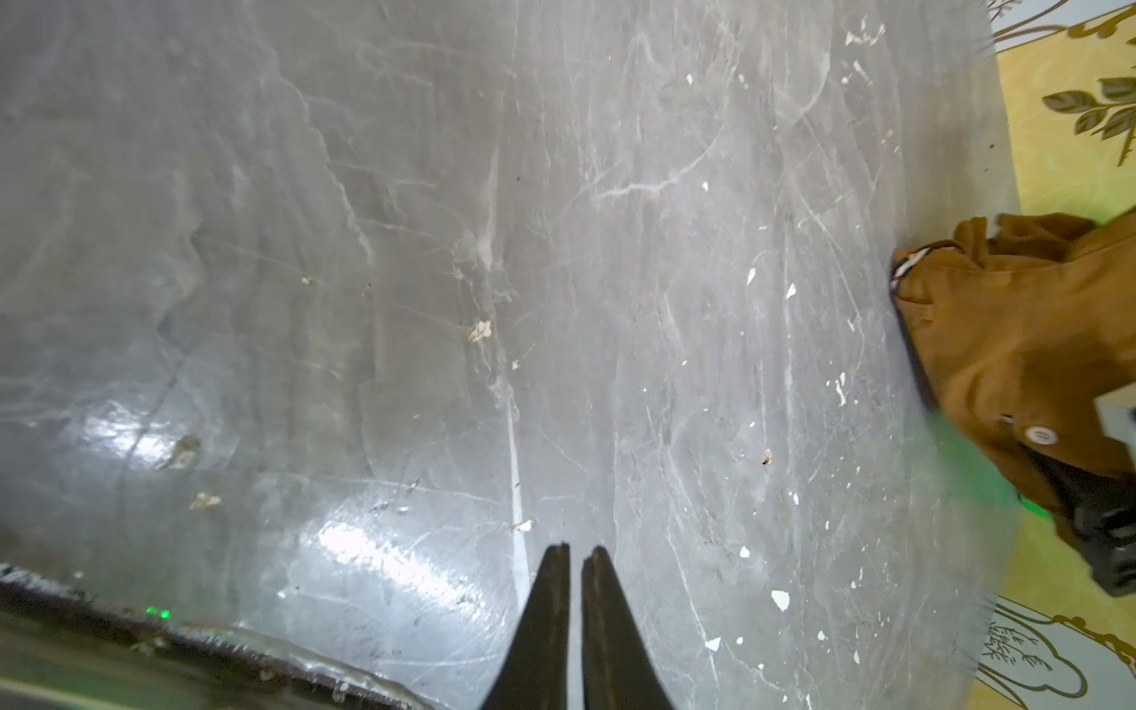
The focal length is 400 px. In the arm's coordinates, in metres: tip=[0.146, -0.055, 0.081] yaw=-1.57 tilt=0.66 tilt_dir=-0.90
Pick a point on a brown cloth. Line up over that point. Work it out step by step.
Brown cloth: at (1015, 306)
Where the gripper would land: (473, 468)
Offset right in the picture: about 0.384 m
Offset up in the picture: about 0.062 m
Picture right, in the arm's axes = (cos(yaw), sin(yaw)) = (cos(-1.57), sin(-1.57)) = (0.001, -1.000)
Picture up, in the arm's axes = (-sin(yaw), cos(yaw)) = (1.000, 0.001)
Move = offset right * picture right + offset up * picture up = 0.384 * (0.001, -1.000) + 0.062 * (1.000, 0.001) = (0.062, -0.384) m
New position = tip + move = (0.146, -0.055) + (0.062, -0.384) = (0.208, -0.439) m
Distance to move = sqrt(0.062^2 + (-0.384)^2) = 0.389 m
Already lined up (within 0.02 m)? 0.389 >= 0.02, so no
